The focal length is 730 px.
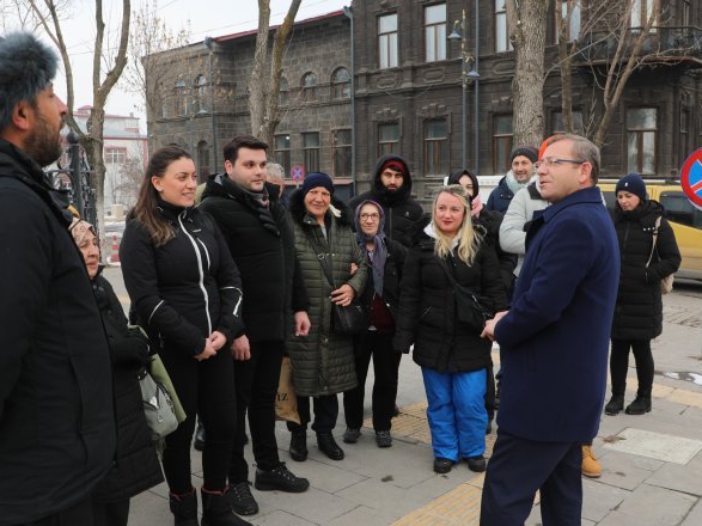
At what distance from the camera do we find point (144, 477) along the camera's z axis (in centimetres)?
284

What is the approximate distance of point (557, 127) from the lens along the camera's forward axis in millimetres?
25312

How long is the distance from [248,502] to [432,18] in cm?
2645

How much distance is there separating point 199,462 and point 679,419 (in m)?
3.79

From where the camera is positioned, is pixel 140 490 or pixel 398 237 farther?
pixel 398 237

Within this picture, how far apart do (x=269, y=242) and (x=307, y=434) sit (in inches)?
76.1

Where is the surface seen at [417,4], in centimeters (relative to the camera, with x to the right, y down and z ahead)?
(253, -983, 2800)

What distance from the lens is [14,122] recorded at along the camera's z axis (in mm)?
1850

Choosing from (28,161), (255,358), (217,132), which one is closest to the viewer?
(28,161)

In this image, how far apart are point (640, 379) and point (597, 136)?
1487 centimetres

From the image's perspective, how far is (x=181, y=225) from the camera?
11.8 feet

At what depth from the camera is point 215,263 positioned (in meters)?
3.68

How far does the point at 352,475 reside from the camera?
4.56m

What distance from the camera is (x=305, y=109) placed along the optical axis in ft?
107

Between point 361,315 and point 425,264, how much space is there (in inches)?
21.3

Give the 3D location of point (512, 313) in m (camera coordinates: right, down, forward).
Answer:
(0.68, 0.22, 3.15)

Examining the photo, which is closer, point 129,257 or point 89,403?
point 89,403

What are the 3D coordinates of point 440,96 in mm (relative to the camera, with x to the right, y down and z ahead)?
(3368, -6291, 27836)

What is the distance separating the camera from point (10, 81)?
180cm

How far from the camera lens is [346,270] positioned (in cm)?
493

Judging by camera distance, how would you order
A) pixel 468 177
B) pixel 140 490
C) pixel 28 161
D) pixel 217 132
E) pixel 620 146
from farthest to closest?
pixel 217 132
pixel 620 146
pixel 468 177
pixel 140 490
pixel 28 161

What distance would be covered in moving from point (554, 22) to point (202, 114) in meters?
17.0

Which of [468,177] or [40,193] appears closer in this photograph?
[40,193]
